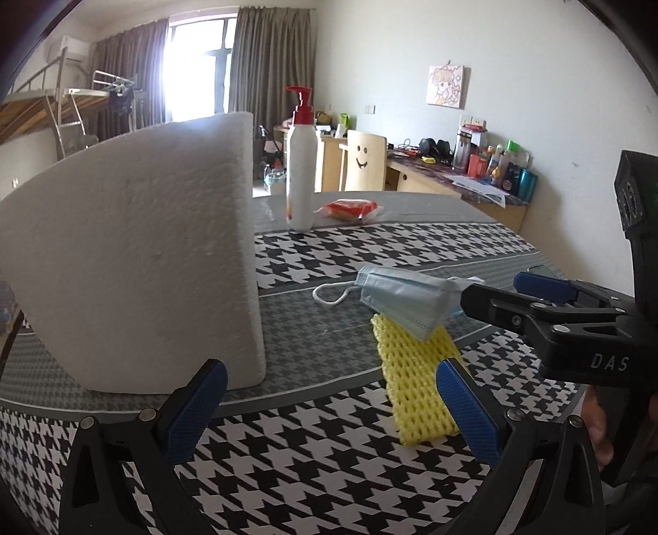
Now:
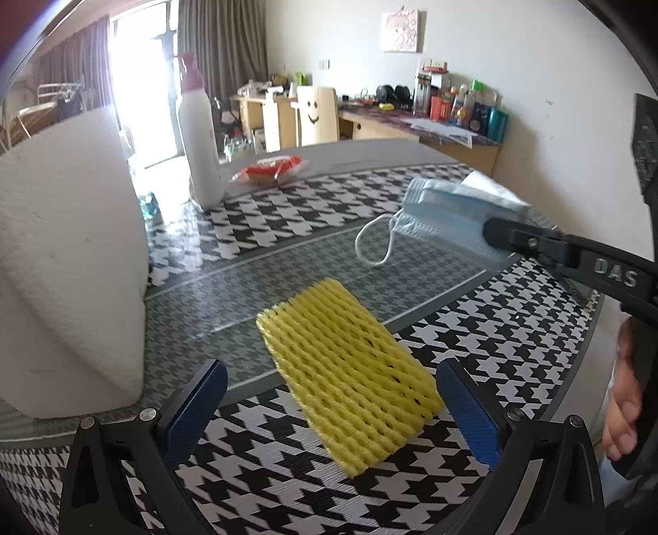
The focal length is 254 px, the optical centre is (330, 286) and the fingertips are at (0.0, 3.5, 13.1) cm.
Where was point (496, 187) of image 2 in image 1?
[523, 246]
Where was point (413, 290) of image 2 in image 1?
[461, 324]
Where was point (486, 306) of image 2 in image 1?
[500, 348]
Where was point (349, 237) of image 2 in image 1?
[426, 276]
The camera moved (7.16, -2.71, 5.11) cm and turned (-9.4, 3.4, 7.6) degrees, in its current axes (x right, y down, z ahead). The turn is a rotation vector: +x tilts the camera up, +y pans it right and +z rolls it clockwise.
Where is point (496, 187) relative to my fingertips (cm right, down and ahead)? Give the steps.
Match in image 1: (523, 246)
Lens distortion: too large to triangulate
Depth by eye ~ 14.2 cm
Right of the camera ~ 11.8 cm
Down from the camera ~ -7.1 cm
From the fingertips = (right, down, depth) - fingertips = (11.8, -7.1, 14.2) - (0.0, 3.5, 13.1) = (11.8, -10.6, 1.1) cm
Between the fingers? no
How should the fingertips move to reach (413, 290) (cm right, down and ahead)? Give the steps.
Match in image 1: (461, 324)
Lens distortion: too large to triangulate
Depth by eye ~ 18.5 cm
Right of the camera ~ 6.2 cm
Down from the camera ~ 0.3 cm
From the fingertips = (right, down, depth) - fingertips = (6.2, 0.3, 18.5) - (0.0, 3.5, 13.1) = (6.2, -3.2, 5.4) cm
Between the fingers? no
